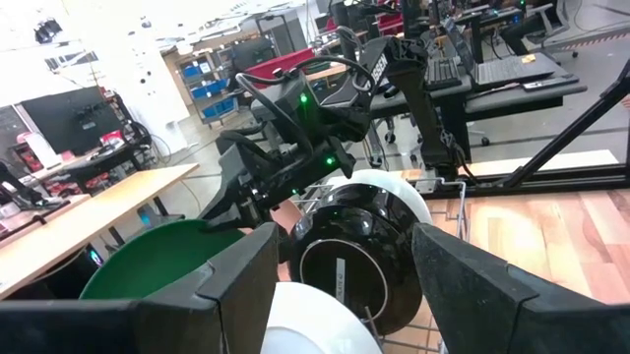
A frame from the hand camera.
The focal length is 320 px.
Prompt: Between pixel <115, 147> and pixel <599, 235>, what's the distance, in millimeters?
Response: 2995 millimeters

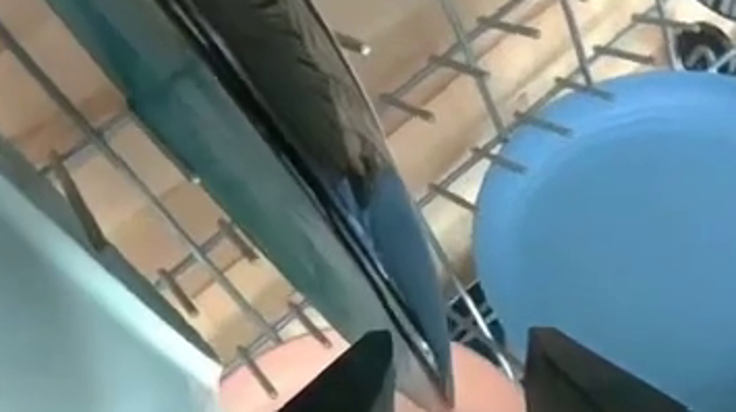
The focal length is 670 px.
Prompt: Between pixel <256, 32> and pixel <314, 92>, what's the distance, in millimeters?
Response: 13 millimeters

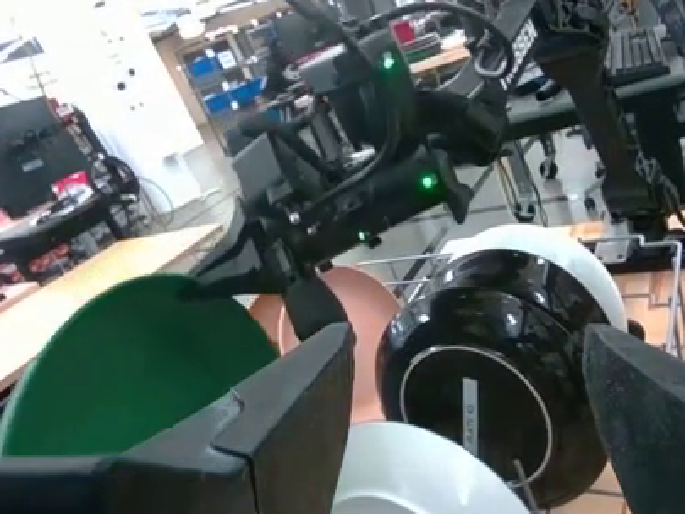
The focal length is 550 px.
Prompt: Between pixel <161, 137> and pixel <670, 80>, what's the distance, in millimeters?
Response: 5035 millimeters

